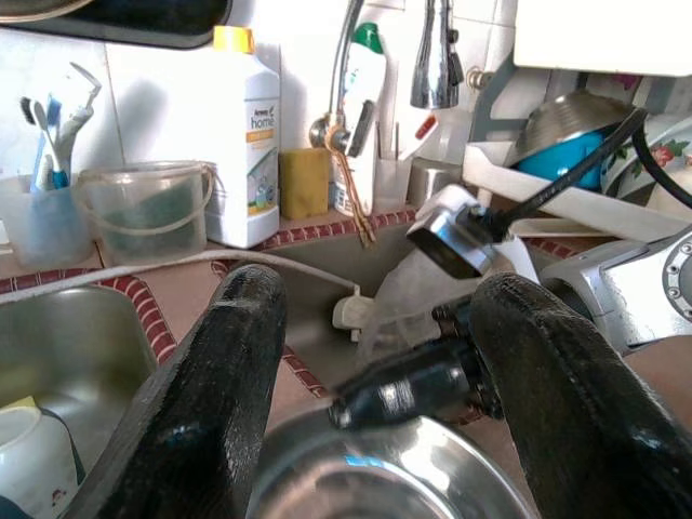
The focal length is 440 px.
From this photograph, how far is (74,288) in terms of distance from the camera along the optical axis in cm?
41.3

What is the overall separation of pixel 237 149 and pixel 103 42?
0.546ft

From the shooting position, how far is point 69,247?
42.8 centimetres

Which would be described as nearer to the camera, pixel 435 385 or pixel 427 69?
pixel 435 385

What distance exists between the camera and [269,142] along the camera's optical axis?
0.483 m

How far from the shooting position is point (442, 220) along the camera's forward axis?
8.86 inches

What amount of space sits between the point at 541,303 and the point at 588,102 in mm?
682

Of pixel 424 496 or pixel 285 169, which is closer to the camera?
pixel 424 496

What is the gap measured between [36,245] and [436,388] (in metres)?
0.400

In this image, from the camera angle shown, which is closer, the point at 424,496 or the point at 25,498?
the point at 424,496

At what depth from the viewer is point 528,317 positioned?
0.264ft

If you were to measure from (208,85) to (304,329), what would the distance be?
0.325 m

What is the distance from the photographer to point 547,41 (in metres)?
0.633

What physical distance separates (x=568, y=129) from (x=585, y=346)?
0.646 metres

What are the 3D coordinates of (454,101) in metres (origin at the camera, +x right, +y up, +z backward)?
(0.110, 0.162, -0.457)

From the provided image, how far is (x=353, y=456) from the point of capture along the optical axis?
9.50 inches

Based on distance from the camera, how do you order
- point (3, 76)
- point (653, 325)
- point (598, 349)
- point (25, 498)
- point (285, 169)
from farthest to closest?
1. point (285, 169)
2. point (3, 76)
3. point (25, 498)
4. point (653, 325)
5. point (598, 349)

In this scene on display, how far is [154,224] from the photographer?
411 millimetres

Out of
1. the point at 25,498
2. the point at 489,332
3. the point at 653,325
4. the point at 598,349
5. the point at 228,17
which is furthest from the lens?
the point at 228,17

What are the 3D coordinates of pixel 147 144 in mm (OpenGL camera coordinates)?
(-227, 125, -490)

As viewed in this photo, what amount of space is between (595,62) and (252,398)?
68.8cm

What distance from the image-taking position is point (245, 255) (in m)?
0.484

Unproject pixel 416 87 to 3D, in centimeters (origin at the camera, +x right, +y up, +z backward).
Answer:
(7.0, 17.7, -45.7)
